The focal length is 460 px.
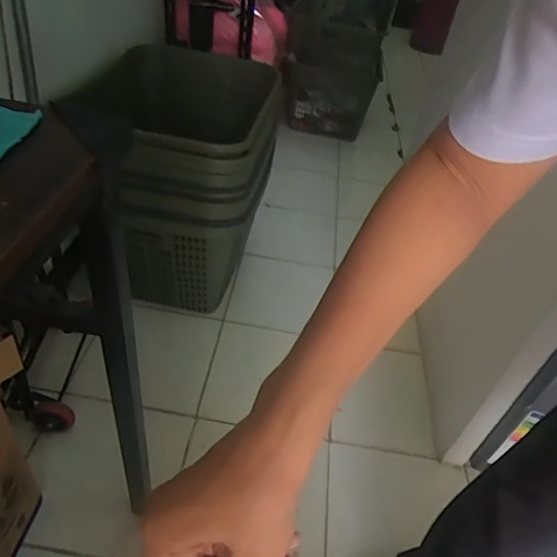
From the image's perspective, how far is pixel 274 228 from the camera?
1.780 meters

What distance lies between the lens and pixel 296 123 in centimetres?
210.7

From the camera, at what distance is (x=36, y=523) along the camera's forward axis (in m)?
0.834

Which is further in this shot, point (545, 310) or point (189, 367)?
point (189, 367)

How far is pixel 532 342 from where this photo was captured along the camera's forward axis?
0.737 m

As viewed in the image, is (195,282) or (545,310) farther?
(195,282)

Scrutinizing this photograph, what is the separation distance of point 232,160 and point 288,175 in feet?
3.088

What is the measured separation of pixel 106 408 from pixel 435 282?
0.910 meters

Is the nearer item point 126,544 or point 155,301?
point 126,544

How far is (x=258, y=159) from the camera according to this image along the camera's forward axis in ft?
3.371

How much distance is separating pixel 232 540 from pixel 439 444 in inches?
35.41

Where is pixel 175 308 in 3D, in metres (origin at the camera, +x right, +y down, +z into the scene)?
(-0.276, 0.080, 1.242)

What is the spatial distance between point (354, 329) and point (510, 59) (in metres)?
0.163

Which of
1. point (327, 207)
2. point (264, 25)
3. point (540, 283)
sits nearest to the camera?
point (540, 283)

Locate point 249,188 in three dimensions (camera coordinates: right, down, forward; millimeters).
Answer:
(-61, -193, 989)

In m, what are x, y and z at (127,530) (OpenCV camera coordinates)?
(-0.278, 0.465, 0.854)

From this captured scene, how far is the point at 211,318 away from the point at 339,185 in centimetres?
111.6

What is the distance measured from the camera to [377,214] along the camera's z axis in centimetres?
30.7

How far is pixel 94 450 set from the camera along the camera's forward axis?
95.8 cm

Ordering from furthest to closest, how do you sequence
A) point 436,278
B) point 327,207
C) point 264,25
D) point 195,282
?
point 327,207 → point 264,25 → point 195,282 → point 436,278

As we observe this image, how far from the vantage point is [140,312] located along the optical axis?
122.5cm

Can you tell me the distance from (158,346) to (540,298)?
36.09 inches

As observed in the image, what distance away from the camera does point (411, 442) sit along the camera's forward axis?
1.014 metres
